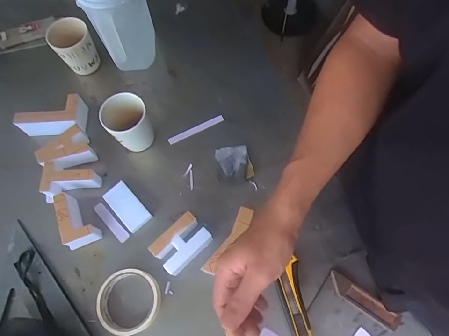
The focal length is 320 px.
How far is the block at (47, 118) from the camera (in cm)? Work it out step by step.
Edges: (13, 120), (88, 112)
True span ≈ 14.1 cm
Span in pixels = √((88 − 13)² + (120 − 112)²) = 75 px
Depth = focal length × true span ÷ span in pixels = 320 × 14.1 ÷ 75 = 60.2 cm
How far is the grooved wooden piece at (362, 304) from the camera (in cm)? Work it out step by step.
Edges: (330, 275), (401, 324)
True span ≈ 12.6 cm
Span in pixels = √((401 − 330)² + (324 − 275)²) = 86 px
Depth = focal length × true span ÷ span in pixels = 320 × 12.6 ÷ 86 = 46.9 cm
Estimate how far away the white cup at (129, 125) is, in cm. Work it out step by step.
Edges: (116, 93), (136, 152)
True span ≈ 10.5 cm
Span in pixels = √((136 − 116)² + (152 − 93)²) = 62 px
Depth = focal length × true span ÷ span in pixels = 320 × 10.5 ÷ 62 = 54.2 cm
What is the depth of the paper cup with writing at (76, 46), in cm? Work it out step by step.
Edges: (54, 21), (99, 67)
True span ≈ 12.3 cm
Span in pixels = √((99 − 54)² + (67 − 21)²) = 64 px
Depth = focal length × true span ÷ span in pixels = 320 × 12.3 ÷ 64 = 61.5 cm
